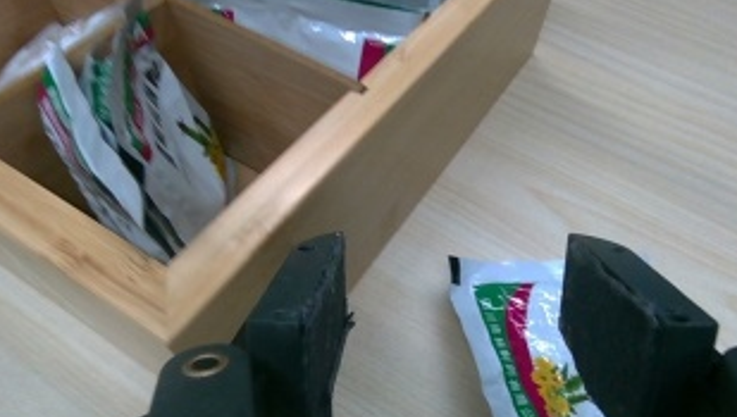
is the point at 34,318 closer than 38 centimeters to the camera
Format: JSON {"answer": true}
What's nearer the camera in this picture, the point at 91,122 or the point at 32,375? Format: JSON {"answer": "point at 91,122"}
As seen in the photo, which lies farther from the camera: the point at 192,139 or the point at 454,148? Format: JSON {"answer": "point at 454,148"}
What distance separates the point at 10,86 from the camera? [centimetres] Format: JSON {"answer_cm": 13.8}
